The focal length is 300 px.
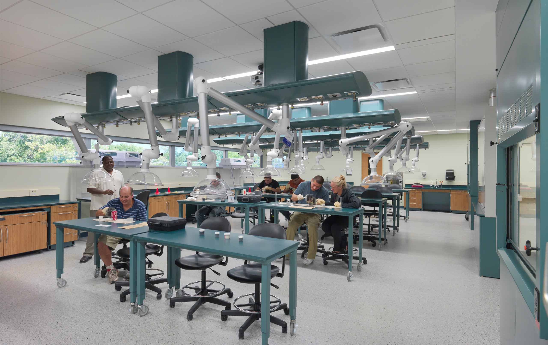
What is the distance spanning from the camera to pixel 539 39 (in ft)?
3.71

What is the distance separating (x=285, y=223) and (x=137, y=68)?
541 cm

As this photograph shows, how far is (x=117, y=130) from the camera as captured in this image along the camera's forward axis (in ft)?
23.6

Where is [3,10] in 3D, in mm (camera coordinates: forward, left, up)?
(2691, 2436, 1459)

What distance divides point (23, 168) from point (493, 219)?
7863 millimetres

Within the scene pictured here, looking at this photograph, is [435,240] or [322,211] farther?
[435,240]

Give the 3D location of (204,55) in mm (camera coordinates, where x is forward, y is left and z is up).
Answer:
(3748, 870, 1464)

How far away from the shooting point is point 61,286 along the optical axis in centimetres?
359

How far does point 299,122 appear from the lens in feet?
14.2

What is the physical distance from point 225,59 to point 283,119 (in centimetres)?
176

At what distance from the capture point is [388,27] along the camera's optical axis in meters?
2.98

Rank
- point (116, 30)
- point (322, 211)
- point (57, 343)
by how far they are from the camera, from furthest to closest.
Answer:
point (322, 211) → point (116, 30) → point (57, 343)

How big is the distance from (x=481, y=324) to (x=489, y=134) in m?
2.51

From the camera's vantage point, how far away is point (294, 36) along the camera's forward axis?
2.88 metres

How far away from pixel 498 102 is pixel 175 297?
339 centimetres

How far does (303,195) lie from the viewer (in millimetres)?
5555

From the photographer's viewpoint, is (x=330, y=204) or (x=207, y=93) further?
(x=330, y=204)

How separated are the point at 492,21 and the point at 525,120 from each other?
1.61m

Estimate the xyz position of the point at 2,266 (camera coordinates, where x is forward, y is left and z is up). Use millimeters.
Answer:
(4371, 3972, -1378)

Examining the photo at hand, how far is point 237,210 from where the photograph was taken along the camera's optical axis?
9641mm

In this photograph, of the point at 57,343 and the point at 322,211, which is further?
the point at 322,211

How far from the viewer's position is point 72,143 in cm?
654

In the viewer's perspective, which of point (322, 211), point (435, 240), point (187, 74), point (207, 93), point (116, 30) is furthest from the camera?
point (435, 240)
